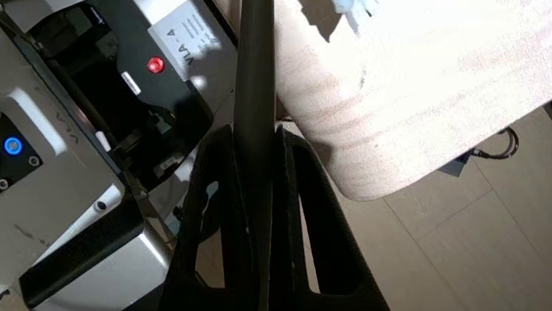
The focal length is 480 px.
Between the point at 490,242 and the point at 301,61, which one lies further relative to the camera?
the point at 490,242

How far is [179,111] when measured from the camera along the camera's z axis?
31.22 inches

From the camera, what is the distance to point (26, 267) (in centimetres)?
23.3

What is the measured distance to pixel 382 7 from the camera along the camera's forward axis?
0.272 meters

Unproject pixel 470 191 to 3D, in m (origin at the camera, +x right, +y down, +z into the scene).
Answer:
(0.414, 0.077, 1.105)

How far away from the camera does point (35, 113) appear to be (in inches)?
14.66

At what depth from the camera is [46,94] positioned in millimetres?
405

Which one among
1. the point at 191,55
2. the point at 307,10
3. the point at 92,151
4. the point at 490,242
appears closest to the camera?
the point at 307,10

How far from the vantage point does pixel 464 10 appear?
27.7 cm

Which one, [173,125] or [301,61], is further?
[173,125]

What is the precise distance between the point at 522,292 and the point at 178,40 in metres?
0.956

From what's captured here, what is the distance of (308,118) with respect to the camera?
296 mm

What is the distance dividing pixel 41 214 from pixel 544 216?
3.656ft

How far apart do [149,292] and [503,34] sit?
0.353 meters

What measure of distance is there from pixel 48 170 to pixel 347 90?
0.692ft

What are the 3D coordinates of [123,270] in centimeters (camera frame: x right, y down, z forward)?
(-14.3, 10.7, 43.8)

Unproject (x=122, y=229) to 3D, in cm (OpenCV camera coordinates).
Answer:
(-14.4, 6.8, 43.6)

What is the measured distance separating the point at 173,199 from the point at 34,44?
41.5 centimetres

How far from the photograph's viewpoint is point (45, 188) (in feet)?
0.999

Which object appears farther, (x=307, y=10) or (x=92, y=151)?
(x=92, y=151)

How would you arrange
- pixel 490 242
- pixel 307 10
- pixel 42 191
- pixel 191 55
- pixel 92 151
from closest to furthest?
pixel 307 10 < pixel 42 191 < pixel 92 151 < pixel 191 55 < pixel 490 242

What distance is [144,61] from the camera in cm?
76.5

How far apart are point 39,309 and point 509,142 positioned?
3.211 ft
